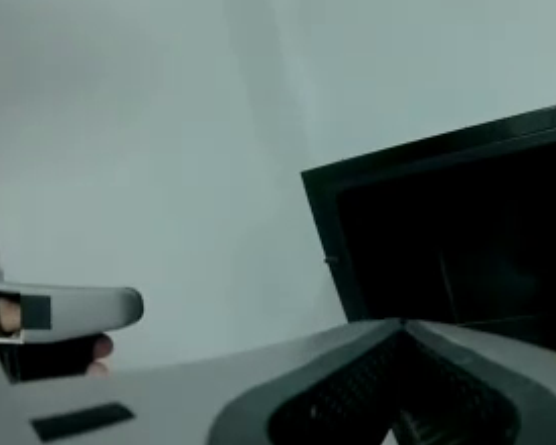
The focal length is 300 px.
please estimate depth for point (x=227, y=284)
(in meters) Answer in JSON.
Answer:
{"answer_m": 0.691}
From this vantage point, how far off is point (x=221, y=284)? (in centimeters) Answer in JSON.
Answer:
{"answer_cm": 67.9}
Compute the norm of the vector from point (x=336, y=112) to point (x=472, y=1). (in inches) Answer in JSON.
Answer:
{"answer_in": 15.2}
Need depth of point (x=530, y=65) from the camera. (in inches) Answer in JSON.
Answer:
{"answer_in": 14.9}
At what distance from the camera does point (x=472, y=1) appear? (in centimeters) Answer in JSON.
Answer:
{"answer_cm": 40.8}
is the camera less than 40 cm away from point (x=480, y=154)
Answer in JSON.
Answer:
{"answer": true}
